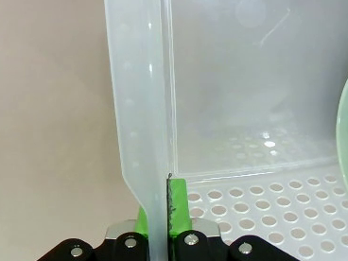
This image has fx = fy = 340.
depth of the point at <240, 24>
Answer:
184 millimetres
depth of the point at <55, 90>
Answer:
193 millimetres
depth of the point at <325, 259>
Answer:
169 millimetres
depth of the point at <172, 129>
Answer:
209 millimetres
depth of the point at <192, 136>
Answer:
211 millimetres
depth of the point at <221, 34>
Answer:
186 millimetres
